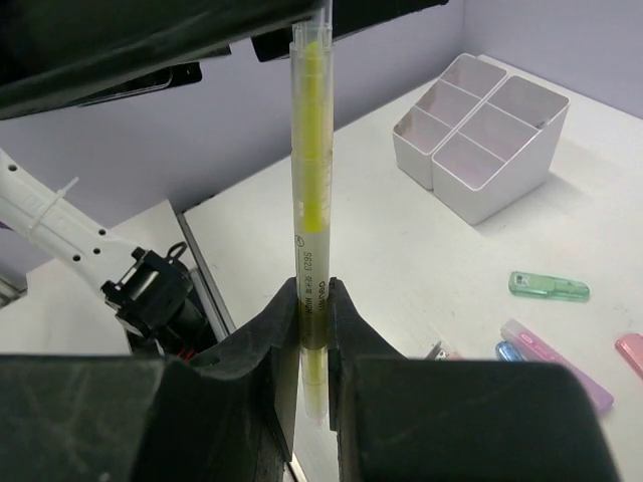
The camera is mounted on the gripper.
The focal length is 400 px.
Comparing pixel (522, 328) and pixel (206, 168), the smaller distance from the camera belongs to pixel (522, 328).
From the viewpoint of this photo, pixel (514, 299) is 47.3 centimeters away.
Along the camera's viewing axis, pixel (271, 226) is 63.9 centimeters out.
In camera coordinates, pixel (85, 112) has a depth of 57.2 centimeters.
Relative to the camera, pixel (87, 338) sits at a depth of 56.8 centimeters.
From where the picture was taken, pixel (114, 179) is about 65.4 centimeters away.
